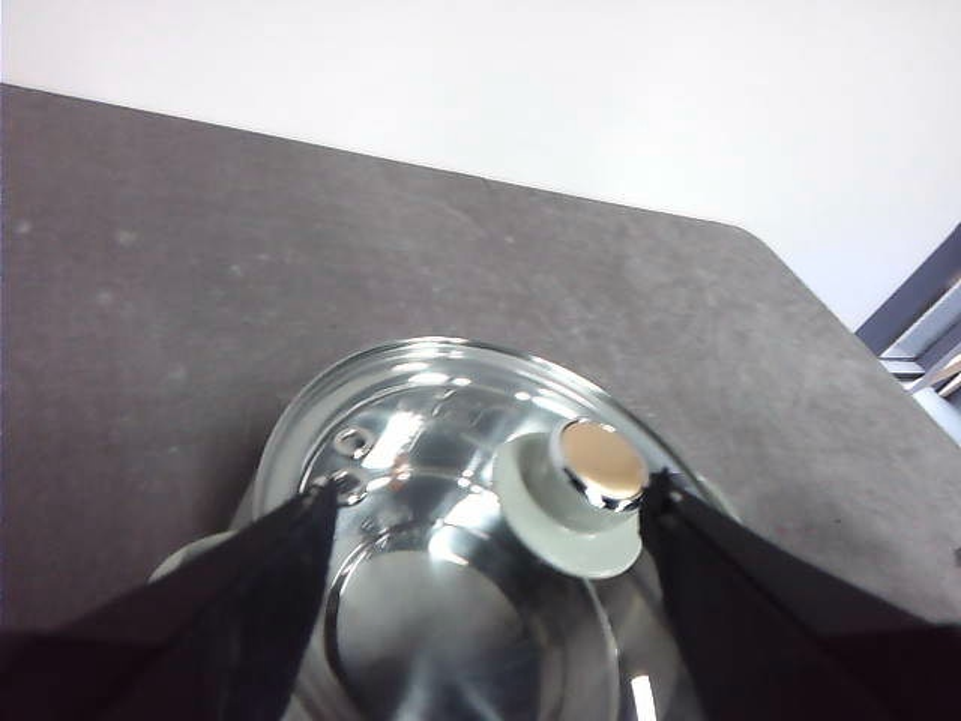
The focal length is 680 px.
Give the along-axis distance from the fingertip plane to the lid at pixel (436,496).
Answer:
8.9 in
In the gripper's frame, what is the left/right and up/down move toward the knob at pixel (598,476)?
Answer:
right 1.5 in, then down 2.3 in
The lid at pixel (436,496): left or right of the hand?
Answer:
left
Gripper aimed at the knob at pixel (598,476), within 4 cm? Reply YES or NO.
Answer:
NO
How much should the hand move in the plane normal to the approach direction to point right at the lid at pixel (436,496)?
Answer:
left 1.3 in, then down 5.2 in
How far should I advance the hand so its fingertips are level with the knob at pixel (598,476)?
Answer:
4.7 in
